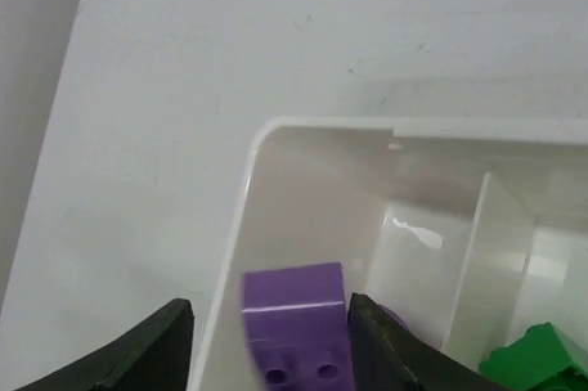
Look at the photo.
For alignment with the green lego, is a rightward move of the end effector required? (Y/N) Y.
